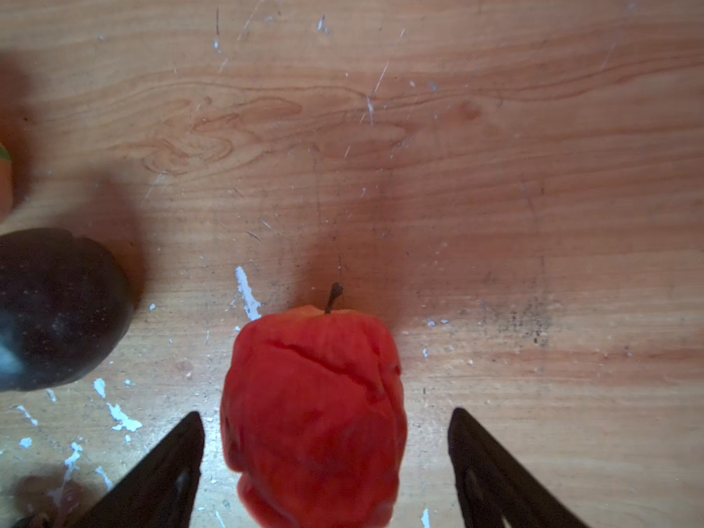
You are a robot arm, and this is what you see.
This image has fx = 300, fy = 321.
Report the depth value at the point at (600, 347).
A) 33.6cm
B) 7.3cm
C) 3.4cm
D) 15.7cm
D
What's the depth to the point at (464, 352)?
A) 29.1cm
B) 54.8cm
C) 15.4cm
C
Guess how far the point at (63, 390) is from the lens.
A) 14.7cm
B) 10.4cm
A
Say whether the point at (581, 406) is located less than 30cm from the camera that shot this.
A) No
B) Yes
B
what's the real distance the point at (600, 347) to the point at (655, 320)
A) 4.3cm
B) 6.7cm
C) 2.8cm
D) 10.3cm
C
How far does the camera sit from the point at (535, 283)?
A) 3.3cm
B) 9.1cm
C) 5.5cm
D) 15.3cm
D
